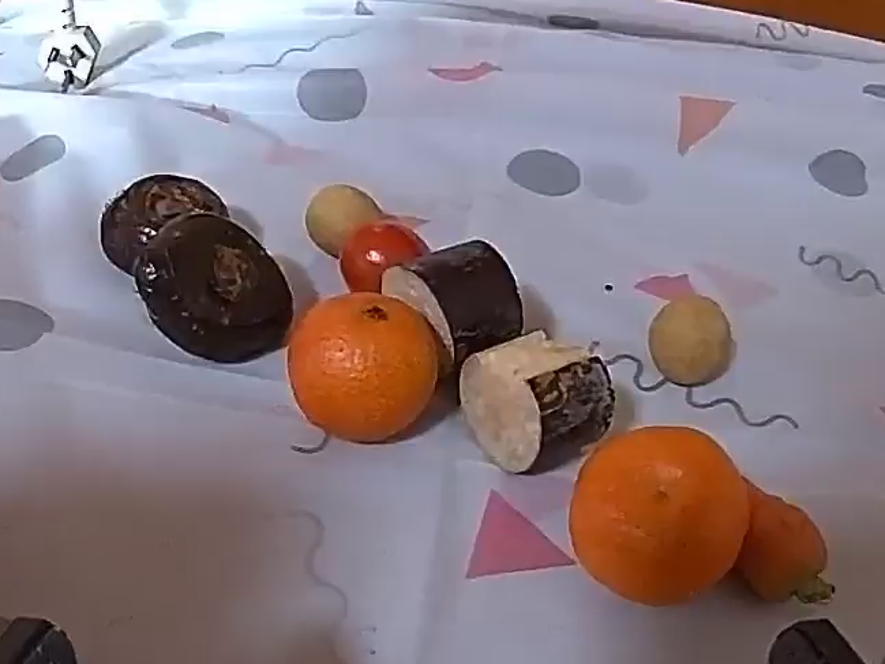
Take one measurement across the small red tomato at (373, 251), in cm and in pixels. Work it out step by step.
Physical span ≈ 2.6 cm
Opposite edges: (343, 277), (407, 225)
Span in the image = √((407 − 343)² + (277 − 225)²) = 82 px
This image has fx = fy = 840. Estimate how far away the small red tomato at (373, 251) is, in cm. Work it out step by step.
Distance from the camera = focal length × physical span ÷ span in the image = 840 × 2.6 ÷ 82 = 26.6 cm
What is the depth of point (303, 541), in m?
0.196
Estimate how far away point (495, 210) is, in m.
0.316
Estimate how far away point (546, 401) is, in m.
0.200
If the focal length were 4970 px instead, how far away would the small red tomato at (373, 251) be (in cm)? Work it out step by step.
Distance from the camera = focal length × physical span ÷ span in the image = 4970 × 2.6 ÷ 82 = 157.6 cm
